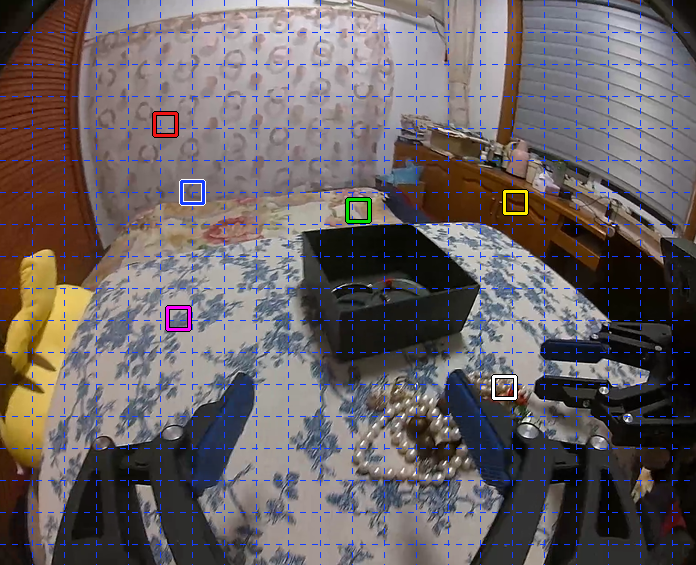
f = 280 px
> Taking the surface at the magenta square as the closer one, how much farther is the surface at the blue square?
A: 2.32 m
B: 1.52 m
B
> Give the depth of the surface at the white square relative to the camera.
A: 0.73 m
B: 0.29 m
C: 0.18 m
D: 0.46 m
C
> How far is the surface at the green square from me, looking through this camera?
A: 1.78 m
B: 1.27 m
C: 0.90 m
B
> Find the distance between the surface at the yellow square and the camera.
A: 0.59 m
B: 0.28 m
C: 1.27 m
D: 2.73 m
C
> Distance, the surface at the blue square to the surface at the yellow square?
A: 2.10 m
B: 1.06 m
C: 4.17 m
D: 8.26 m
A
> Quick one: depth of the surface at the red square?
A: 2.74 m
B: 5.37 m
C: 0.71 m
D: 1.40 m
D
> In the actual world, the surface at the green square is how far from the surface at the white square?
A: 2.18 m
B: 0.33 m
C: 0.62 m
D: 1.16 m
D
